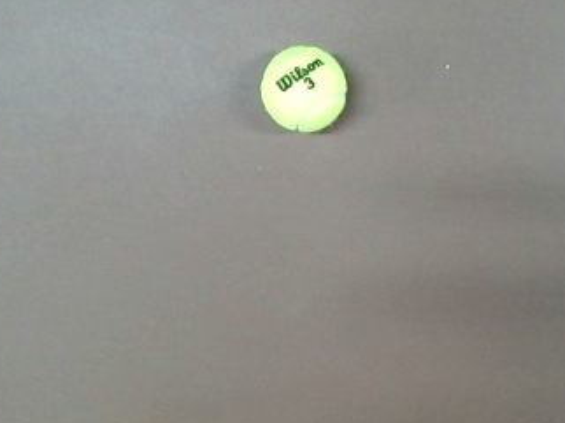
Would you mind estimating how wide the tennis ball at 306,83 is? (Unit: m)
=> 0.068 m
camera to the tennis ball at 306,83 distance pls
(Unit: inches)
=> 20.6 in
